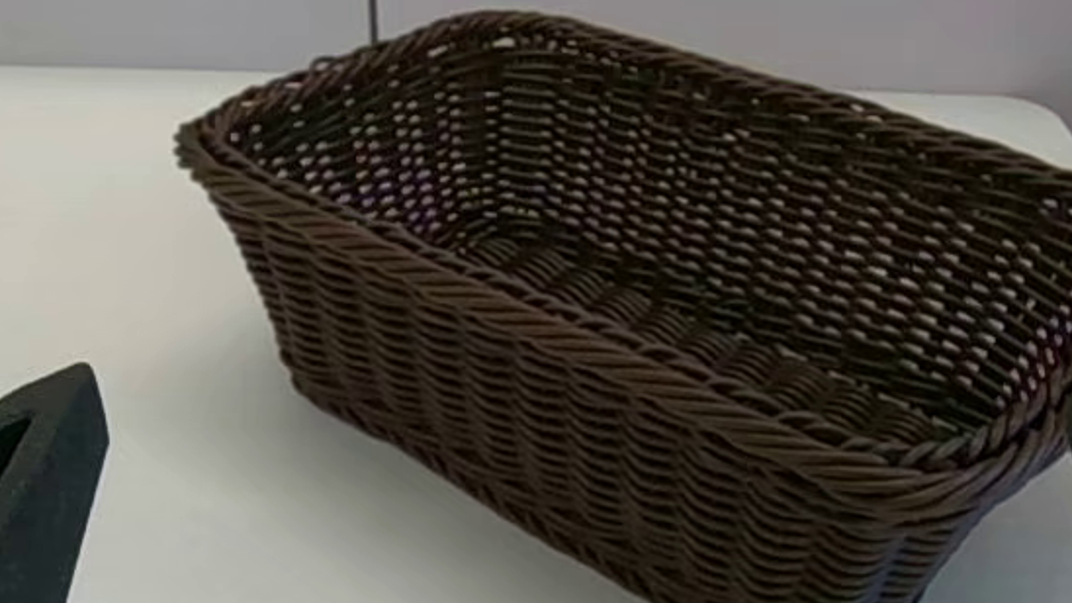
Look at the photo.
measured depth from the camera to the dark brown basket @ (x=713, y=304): 486 millimeters.
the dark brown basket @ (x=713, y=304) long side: 271 millimeters.
